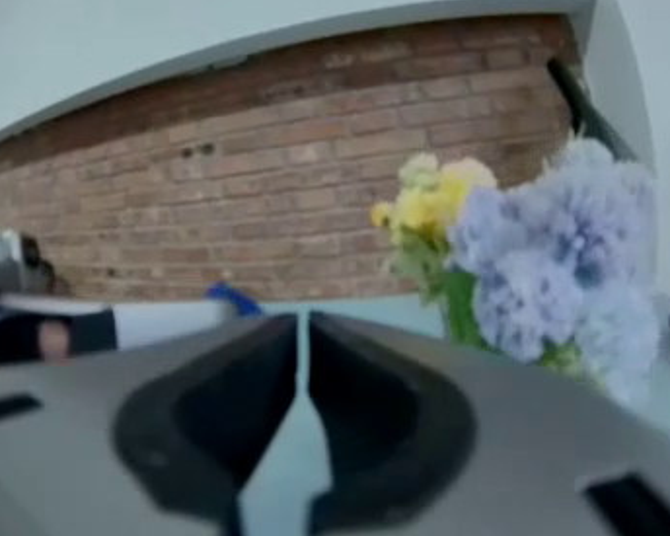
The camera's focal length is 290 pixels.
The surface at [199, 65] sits 57.5 cm from the camera.
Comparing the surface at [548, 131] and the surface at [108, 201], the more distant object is the surface at [108, 201].
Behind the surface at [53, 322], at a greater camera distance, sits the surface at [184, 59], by 43.4 cm.
